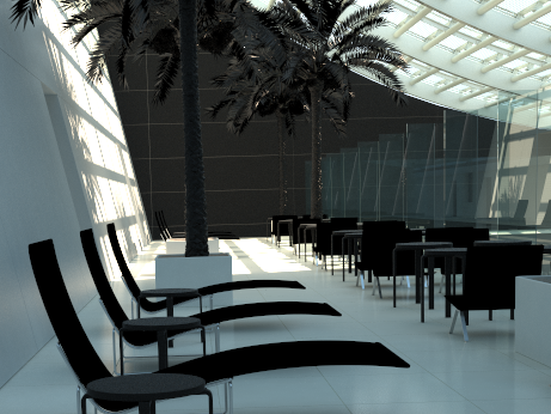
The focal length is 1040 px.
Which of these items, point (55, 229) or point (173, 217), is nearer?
point (55, 229)

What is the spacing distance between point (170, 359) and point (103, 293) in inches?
40.8

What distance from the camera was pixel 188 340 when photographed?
1018 centimetres

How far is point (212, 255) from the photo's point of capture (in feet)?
46.8

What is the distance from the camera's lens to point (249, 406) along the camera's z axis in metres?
6.79

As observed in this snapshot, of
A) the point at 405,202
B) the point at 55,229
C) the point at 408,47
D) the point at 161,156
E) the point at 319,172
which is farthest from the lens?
the point at 161,156

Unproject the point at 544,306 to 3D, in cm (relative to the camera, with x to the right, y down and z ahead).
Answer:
(210, 79, 826)

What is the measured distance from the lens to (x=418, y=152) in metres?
19.4

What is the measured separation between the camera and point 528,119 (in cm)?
1378

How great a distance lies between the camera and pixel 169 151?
38532 mm

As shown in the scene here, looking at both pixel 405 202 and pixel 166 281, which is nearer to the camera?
pixel 166 281

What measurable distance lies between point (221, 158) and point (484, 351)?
30026mm

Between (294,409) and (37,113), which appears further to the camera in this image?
(37,113)

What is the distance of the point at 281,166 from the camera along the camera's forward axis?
35695 mm

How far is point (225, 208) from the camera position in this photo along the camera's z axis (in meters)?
38.7

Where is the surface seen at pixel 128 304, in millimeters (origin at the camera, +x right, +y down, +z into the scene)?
(-1995, 1319, 14008)

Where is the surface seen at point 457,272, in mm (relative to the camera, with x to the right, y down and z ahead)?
(2374, 869, 13818)

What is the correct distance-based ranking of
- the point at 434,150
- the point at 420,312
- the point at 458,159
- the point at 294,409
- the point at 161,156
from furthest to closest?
1. the point at 161,156
2. the point at 434,150
3. the point at 458,159
4. the point at 420,312
5. the point at 294,409

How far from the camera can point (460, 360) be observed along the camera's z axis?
856 centimetres

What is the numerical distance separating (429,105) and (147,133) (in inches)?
408

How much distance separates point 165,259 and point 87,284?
6.42 ft

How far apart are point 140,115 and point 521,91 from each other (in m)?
26.0

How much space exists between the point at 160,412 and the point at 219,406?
1.39 ft
